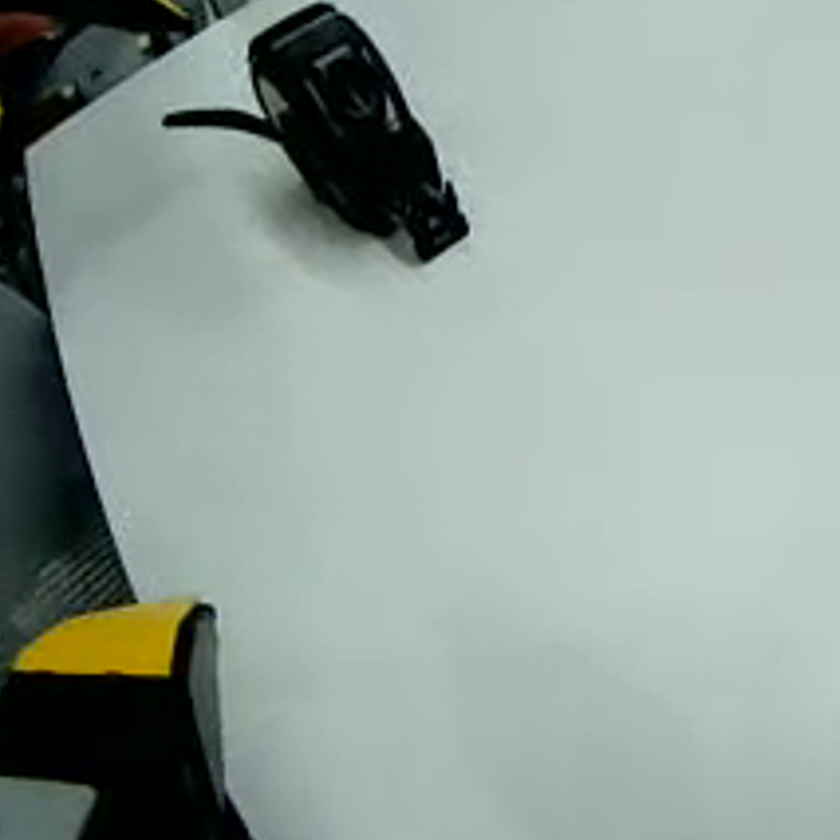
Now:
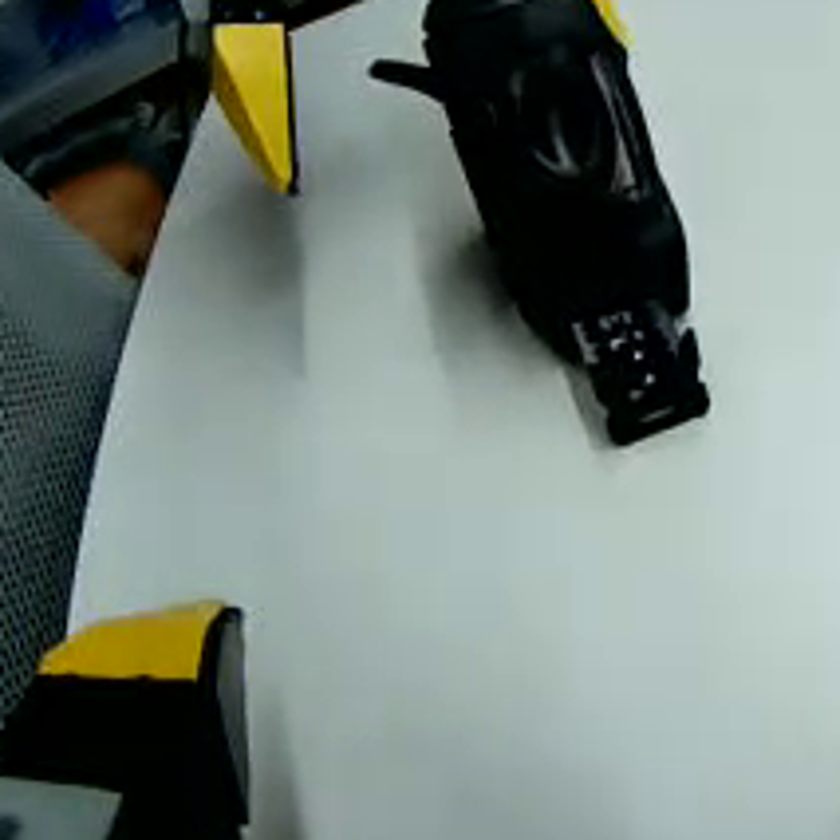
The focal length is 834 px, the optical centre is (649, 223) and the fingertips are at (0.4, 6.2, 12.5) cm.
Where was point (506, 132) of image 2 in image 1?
[321, 99]
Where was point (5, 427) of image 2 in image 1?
out of view
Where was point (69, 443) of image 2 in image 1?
[44, 439]
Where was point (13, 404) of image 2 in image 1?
out of view
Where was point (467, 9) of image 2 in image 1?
[284, 31]
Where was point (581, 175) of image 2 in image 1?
[373, 116]
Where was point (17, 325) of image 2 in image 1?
out of view
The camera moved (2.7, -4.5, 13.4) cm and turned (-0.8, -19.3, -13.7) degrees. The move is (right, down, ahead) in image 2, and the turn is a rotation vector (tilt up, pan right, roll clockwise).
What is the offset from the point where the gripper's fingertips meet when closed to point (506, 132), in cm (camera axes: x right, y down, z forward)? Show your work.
Same point in image 1: (321, 99)
Lens distortion: too large to triangulate
Depth by eye ≈ 19.1 cm
Right of the camera = (x - centre x) × depth / focal length = (506 - 649) × 19.1 / 834 = -3.3 cm
Down from the camera = (y - centre y) × depth / focal length = (132 - 223) × 19.1 / 834 = -2.1 cm
Offset = (right, down, depth) - fingertips = (-3.3, -2.1, 19.1) - (0.4, 6.2, 12.5) = (-3.7, -8.3, 6.6) cm
Would the fingertips close on that exact spot? no
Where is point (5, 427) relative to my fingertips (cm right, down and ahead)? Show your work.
Same point in image 1: out of view, so can't triangulate
Depth by eye ≈ 20.0 cm
Right of the camera ≈ -20.3 cm
Down from the camera ≈ 6.5 cm
Offset = (right, down, depth) - fingertips = (-20.3, 6.5, 20.0) - (0.4, 6.2, 12.5) = (-20.7, 0.3, 7.5) cm
Would the fingertips close on that exact spot? no
